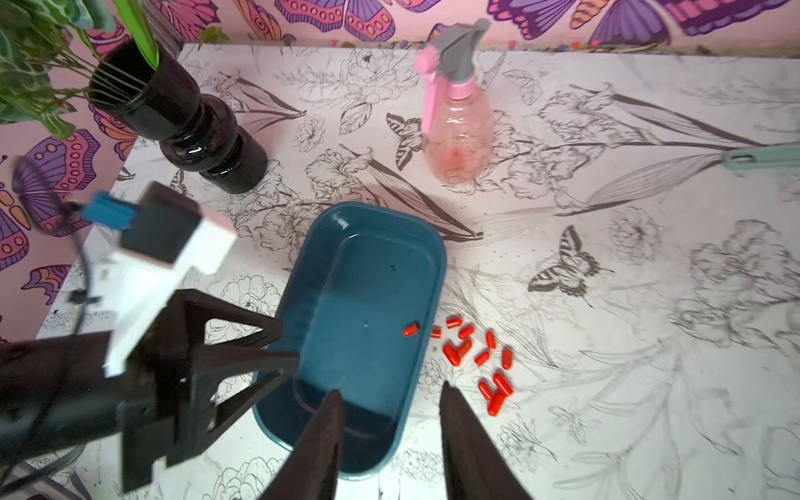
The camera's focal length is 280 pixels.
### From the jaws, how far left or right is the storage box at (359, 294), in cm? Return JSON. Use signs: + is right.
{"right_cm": -5}

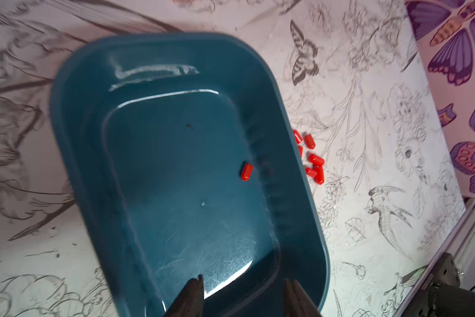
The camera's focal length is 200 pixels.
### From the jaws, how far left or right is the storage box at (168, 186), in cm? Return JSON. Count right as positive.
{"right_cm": -7}

